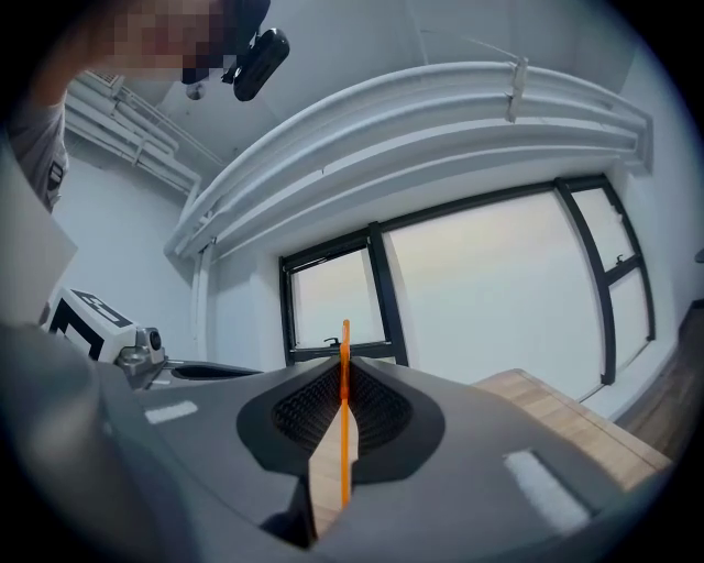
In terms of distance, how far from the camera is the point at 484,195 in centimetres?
91.4

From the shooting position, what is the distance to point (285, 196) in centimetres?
105.8

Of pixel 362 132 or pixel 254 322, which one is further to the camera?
pixel 254 322

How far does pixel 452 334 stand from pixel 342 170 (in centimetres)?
121.9

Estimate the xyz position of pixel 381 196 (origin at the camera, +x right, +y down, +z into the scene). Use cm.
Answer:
(16.9, -48.8, 91.0)

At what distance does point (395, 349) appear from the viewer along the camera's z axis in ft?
3.061

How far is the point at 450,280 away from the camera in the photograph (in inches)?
37.95

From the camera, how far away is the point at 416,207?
3.425ft

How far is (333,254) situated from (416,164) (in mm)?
845

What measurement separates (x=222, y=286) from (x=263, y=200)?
3.220 ft

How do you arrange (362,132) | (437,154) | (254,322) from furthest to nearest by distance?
1. (254,322)
2. (437,154)
3. (362,132)

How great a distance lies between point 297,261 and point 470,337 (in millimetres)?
1393

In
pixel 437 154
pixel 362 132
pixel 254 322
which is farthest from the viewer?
pixel 254 322

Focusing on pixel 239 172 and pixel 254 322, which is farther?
pixel 254 322

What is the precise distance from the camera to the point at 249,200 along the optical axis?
940 mm

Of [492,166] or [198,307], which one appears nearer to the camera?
[492,166]

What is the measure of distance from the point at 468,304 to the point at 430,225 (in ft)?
1.903

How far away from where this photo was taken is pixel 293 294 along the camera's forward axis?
1.371 m

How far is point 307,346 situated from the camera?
123.3cm

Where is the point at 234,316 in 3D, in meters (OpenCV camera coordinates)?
(-0.983, 0.308, 1.213)

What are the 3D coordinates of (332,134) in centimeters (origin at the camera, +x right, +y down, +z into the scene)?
(-10.1, -75.6, 70.5)

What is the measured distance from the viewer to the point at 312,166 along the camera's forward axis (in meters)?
0.813

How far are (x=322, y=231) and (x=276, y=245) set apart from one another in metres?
0.403
